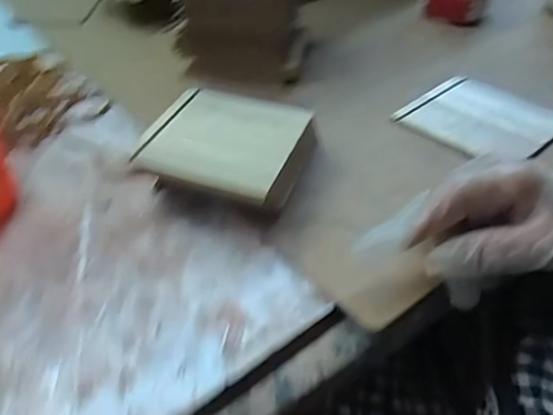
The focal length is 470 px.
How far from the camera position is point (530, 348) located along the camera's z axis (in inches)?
14.37

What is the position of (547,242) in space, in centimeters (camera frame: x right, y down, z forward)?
(14.2, 1.9, 27.9)

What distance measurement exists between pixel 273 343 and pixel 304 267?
59 millimetres

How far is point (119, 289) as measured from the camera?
0.942ft

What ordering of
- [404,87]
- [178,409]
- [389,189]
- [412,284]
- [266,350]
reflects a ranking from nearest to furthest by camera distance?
1. [178,409]
2. [266,350]
3. [412,284]
4. [389,189]
5. [404,87]

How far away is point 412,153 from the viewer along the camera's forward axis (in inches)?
16.08

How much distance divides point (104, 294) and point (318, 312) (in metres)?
0.13

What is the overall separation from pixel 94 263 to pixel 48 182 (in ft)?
0.34

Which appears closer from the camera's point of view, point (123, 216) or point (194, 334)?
point (194, 334)

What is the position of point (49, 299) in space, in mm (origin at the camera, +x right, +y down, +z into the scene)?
(-146, 59, 280)

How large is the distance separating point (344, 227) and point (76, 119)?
10.76 inches

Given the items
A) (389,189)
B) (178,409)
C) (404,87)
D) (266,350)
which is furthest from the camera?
(404,87)

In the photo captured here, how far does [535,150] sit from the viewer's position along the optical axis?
1.362 ft

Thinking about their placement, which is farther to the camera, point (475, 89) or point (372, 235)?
point (475, 89)

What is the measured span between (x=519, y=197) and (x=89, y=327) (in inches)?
10.16

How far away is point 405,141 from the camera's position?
419 millimetres

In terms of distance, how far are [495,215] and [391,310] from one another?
0.271ft

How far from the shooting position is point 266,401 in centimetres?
26.2

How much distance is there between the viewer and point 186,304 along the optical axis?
28.7 centimetres

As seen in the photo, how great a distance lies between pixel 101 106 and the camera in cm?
43.6

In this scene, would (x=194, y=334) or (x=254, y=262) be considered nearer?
(x=194, y=334)

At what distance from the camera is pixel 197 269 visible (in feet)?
1.01

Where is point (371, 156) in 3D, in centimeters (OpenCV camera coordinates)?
(7.6, -4.2, 40.7)
